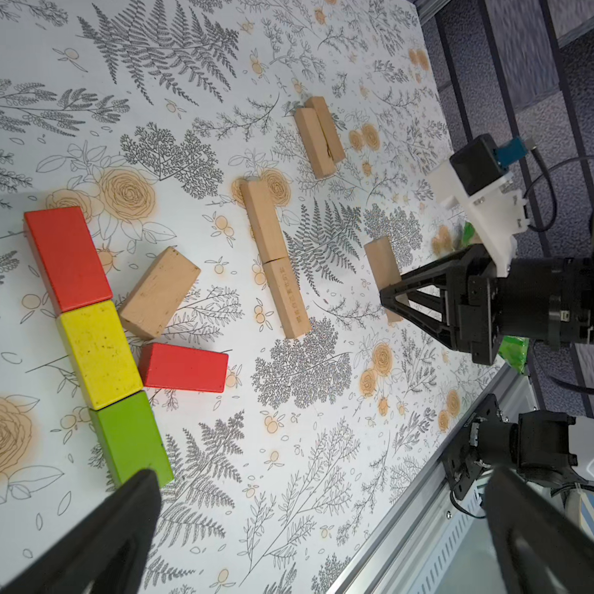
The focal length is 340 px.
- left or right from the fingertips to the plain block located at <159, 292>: left
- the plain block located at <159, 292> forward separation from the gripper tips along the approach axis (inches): 6.0
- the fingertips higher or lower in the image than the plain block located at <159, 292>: lower
